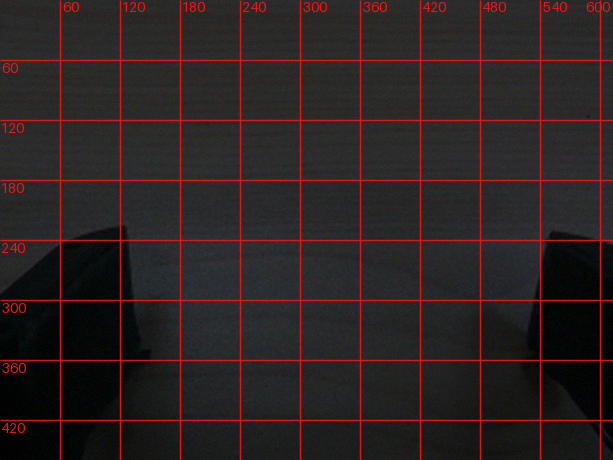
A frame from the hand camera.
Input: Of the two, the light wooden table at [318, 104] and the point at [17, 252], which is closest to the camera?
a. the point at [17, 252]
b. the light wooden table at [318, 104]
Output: a. the point at [17, 252]
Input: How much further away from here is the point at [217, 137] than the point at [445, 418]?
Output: 28 mm
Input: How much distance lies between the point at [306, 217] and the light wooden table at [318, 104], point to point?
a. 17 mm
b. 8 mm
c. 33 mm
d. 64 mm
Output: c. 33 mm
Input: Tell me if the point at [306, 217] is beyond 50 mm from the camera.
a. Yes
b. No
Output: a. Yes
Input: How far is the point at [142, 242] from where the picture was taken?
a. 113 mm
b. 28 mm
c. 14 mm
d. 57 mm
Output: a. 113 mm
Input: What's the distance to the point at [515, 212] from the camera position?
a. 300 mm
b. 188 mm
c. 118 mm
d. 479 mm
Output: c. 118 mm
